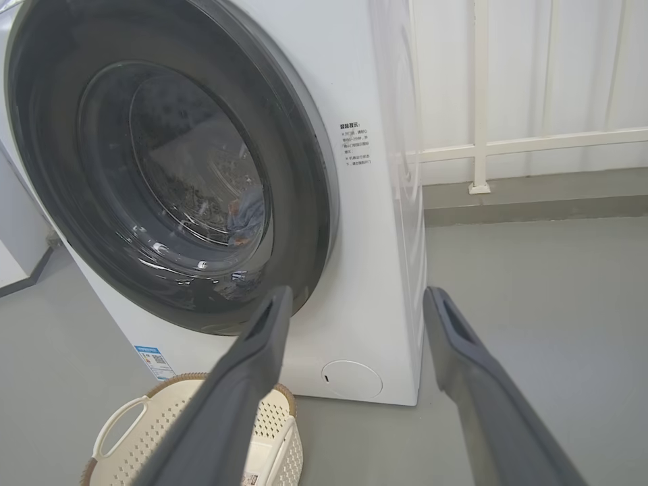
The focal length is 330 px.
Q1. what depth is point <315, 306> at
A. 9.4 inches
B. 18.6 inches
C. 13.2 inches
A1. B

Q2. how much deeper in the frame is point <173, 202> than point <372, 286>
A. 4.9 inches
B. 3.1 inches
C. 2.0 inches
A2. A

Q3. nearer the camera? point <321, 94> or point <511, 220>
A. point <321, 94>
B. point <511, 220>
A3. A

